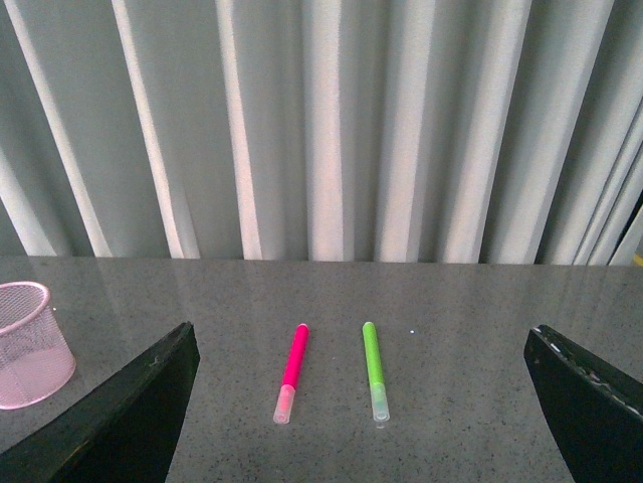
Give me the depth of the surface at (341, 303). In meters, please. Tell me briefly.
Roughly 0.565 meters.

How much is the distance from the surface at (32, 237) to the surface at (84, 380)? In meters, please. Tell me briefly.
Just about 0.363 meters.

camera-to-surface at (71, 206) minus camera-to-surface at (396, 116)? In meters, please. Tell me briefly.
Estimated 0.123 meters.

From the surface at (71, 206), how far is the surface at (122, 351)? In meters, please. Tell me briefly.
Straight line: 0.329 meters.

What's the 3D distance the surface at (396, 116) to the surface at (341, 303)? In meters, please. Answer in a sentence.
They're about 0.270 meters apart.

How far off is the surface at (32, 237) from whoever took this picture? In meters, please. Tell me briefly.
Maybe 0.670 meters.

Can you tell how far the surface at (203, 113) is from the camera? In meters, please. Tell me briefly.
Maybe 0.583 meters.

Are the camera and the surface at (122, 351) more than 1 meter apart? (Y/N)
N

